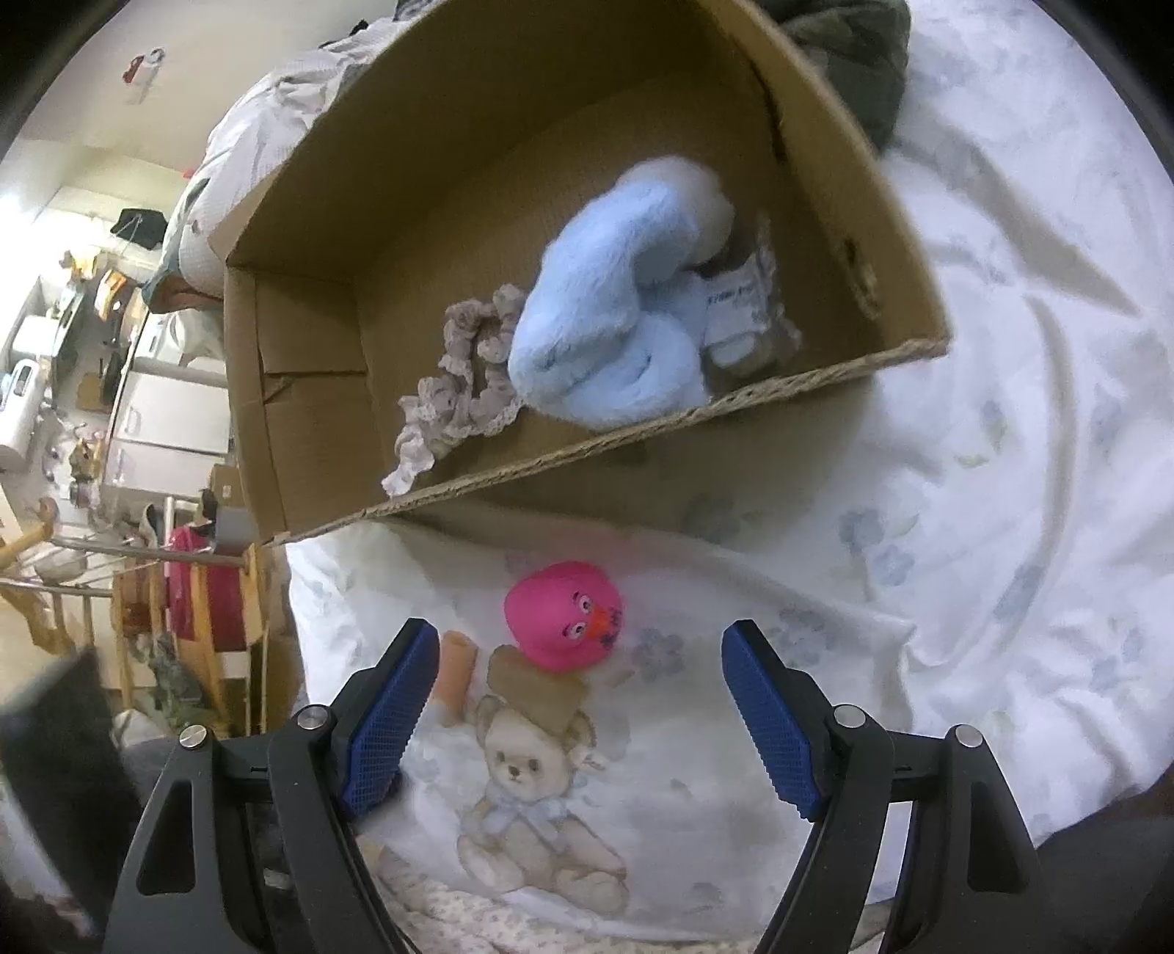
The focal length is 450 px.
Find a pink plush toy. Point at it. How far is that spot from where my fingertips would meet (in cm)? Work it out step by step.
Where the fingertips would meet: pixel (587, 633), depth ≈ 12.9 cm
Pink plush toy: pixel (564, 614), depth ≈ 15.7 cm
Ahead = object depth - fingertip depth = 15.7 - 12.9 = 2.8 cm
Right of the fingertips ≈ -0.8 cm
Down from the fingertips ≈ 0.1 cm
Distance = √(ahead² + right² + down²) = √(2.8² + (-0.8)² + 0.1²) = 2.9 cm
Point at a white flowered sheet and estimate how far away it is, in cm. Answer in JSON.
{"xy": [952, 538], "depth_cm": 11.6}
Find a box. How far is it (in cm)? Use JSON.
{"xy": [430, 190], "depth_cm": 20.6}
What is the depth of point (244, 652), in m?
1.233
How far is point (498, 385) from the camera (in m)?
0.207
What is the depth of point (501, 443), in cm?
21.9
